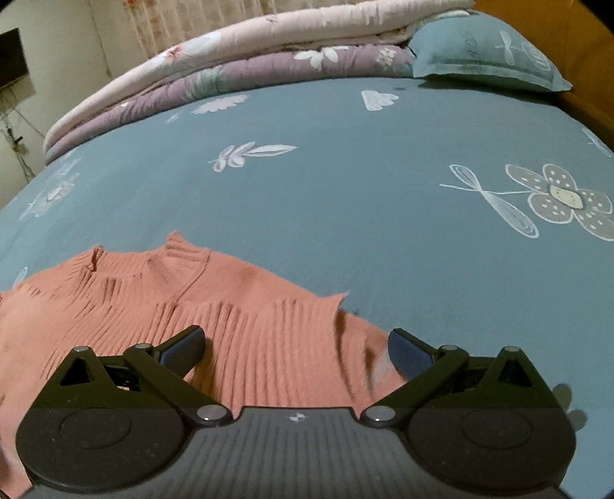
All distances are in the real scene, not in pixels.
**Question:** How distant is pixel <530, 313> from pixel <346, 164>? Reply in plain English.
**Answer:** Looks like 22.8 centimetres.

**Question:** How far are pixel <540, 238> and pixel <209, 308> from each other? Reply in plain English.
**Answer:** My estimate is 26.1 centimetres.

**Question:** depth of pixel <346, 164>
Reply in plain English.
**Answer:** I'd estimate 28.9 centimetres.

